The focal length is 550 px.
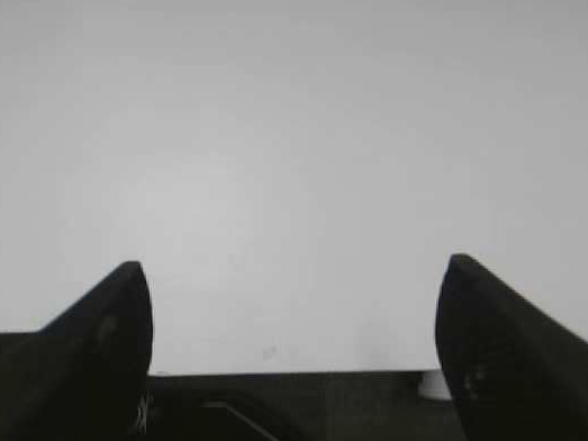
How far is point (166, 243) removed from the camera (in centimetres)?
32.0

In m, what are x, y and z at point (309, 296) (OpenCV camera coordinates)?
(0.009, 0.042, 0.308)

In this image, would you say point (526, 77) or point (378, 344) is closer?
point (378, 344)

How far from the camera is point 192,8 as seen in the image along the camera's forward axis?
352 millimetres

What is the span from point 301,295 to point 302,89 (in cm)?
12.5

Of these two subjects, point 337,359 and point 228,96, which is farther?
point 228,96

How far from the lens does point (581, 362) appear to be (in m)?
0.081

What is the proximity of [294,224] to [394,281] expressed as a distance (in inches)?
2.54

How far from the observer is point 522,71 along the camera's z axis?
1.074 ft

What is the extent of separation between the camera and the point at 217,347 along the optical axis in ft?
1.001

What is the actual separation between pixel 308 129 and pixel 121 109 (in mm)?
116

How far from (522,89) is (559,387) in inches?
11.31

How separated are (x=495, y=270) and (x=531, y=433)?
0.761 ft

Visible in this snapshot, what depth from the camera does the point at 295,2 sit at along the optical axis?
13.69 inches

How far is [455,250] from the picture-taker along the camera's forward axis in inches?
12.12

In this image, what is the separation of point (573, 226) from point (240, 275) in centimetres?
18.7

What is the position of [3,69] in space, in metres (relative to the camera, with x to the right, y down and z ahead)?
(-0.185, -0.096, 0.352)

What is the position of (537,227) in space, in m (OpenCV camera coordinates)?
(0.135, 0.004, 0.307)

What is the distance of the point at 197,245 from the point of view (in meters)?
0.319

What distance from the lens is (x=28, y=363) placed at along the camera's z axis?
3.17 inches

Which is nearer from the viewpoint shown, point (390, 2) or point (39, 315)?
point (39, 315)
